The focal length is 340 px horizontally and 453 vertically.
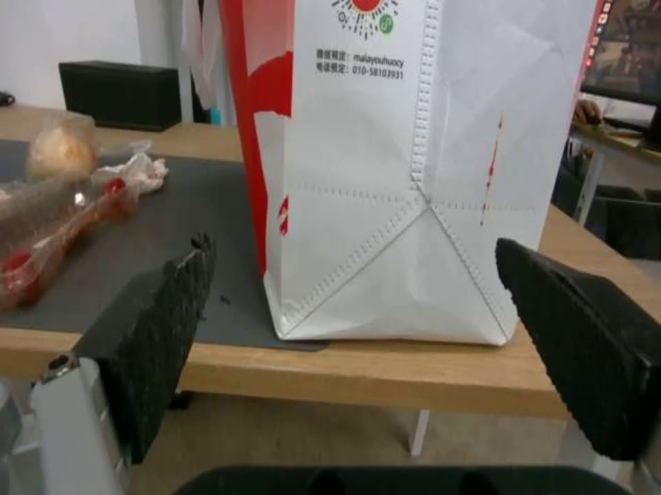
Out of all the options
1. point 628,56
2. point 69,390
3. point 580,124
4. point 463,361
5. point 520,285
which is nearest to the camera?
point 69,390

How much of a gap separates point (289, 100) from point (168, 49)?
910 millimetres

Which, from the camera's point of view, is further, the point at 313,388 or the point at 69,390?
the point at 313,388

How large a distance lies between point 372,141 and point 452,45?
0.07 m

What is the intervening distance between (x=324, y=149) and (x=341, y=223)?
4.2 cm

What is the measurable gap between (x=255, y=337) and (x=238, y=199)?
0.24m

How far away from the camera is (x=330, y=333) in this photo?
0.874ft

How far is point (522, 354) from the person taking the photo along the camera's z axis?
288 millimetres

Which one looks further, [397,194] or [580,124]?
[580,124]

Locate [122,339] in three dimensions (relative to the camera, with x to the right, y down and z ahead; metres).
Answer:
(-0.047, 0.015, 0.074)

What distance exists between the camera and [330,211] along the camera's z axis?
245 mm

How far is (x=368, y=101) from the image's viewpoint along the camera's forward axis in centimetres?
22.5

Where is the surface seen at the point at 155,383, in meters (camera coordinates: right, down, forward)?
(-0.044, 0.026, 0.084)

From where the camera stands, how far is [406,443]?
116.2 centimetres

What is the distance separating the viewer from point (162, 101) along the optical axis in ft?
2.43

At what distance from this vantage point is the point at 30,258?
0.27 metres

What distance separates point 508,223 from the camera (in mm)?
247

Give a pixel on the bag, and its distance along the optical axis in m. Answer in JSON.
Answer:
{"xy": [406, 172], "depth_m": 0.235}
